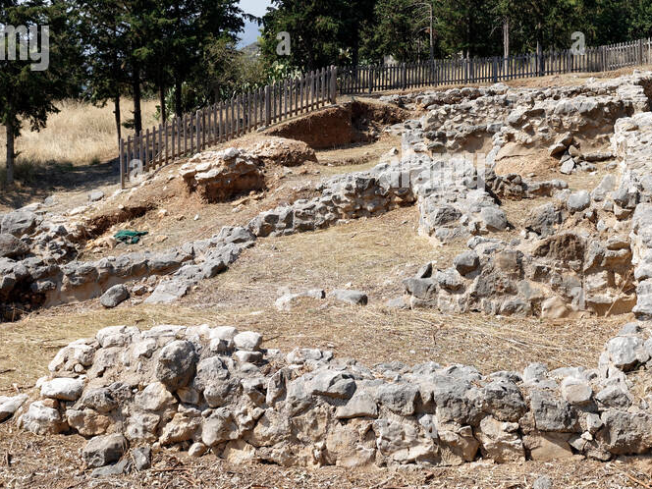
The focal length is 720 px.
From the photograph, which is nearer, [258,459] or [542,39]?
[258,459]

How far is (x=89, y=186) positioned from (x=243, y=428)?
20892 millimetres

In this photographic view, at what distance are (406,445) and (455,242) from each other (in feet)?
20.0

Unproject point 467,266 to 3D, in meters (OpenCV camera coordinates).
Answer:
(1.55, 0.24, 7.69)

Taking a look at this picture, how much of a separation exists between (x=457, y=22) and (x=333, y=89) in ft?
50.8

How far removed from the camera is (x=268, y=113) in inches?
891

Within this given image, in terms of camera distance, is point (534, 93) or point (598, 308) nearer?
point (598, 308)

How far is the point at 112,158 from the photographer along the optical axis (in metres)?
28.3

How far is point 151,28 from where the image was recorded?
2474 centimetres

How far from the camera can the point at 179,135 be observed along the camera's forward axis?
21.4 meters

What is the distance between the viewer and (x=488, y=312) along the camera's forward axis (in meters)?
7.54

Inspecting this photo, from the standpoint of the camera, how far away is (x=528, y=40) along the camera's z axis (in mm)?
35571

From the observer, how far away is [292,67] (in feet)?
108

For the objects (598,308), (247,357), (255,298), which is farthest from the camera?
(255,298)

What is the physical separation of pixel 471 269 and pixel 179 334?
3.42m

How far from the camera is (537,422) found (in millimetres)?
4425

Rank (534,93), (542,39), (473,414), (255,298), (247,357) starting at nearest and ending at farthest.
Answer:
(473,414) → (247,357) → (255,298) → (534,93) → (542,39)

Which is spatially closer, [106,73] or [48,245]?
[48,245]

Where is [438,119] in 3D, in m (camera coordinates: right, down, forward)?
(3.26, -3.63, 20.36)

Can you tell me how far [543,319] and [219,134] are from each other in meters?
16.0

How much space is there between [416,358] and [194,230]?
10.4 m

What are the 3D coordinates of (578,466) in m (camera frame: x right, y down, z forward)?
(1.57, 1.38, 4.31)

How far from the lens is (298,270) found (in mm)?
10370
